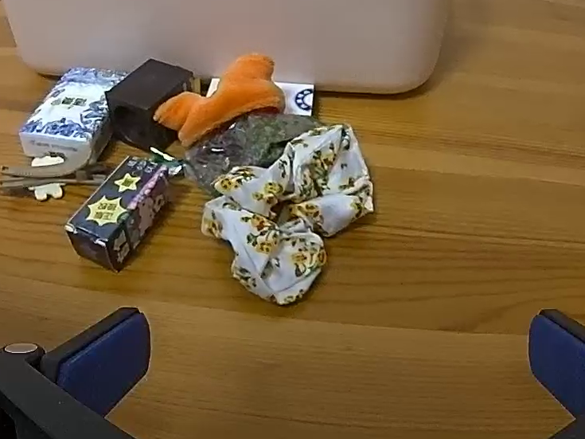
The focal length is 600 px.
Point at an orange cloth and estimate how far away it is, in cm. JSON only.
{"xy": [225, 99], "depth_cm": 28.0}
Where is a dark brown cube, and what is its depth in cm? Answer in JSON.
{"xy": [149, 99], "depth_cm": 29.2}
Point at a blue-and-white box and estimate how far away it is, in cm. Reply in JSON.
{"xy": [69, 115], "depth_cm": 29.5}
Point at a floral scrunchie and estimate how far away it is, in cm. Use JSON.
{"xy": [295, 213], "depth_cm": 25.9}
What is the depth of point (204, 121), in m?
0.282
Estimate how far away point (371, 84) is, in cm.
34.0
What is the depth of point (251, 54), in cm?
29.3
